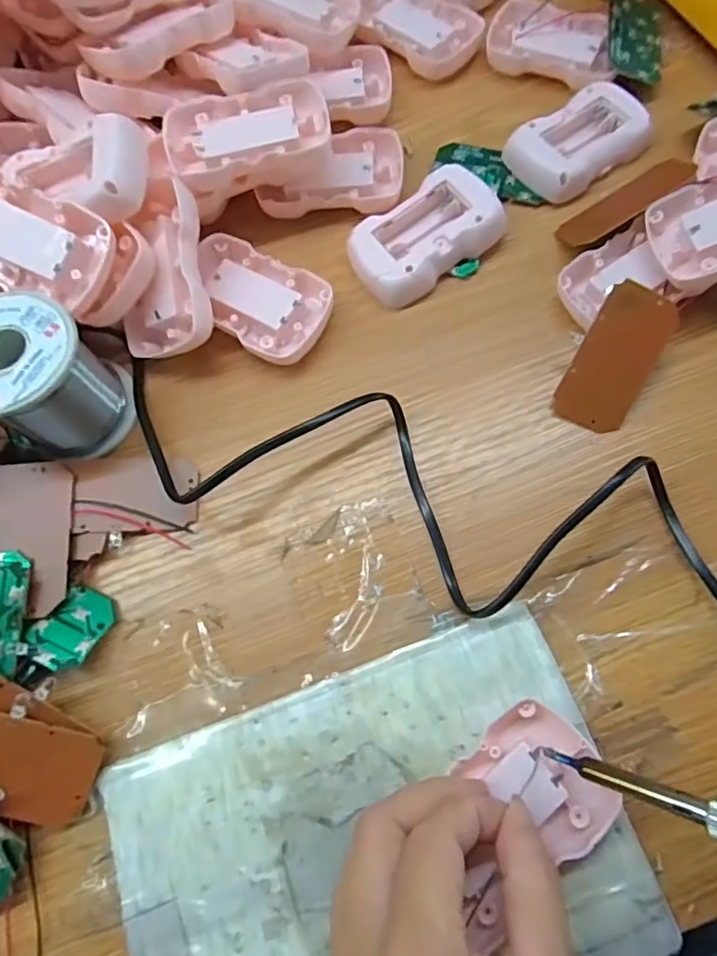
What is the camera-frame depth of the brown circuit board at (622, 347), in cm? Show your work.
Edges: (653, 290), (580, 426)
True size across the line of sight ≈ 7.9 cm
Apparent size = √((653 − 580)² + (426 − 290)²) = 154 px
Focal length ≈ 580 px
Distance = focal length × true size ÷ apparent size = 580 × 7.9 ÷ 154 = 29.8 cm
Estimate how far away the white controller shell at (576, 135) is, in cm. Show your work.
Edges: (520, 181), (639, 101)
True size across the line of sight ≈ 8.6 cm
Apparent size = √((639 − 520)² + (181 − 101)²) = 143 px
Distance = focal length × true size ÷ apparent size = 580 × 8.6 ÷ 143 = 34.9 cm
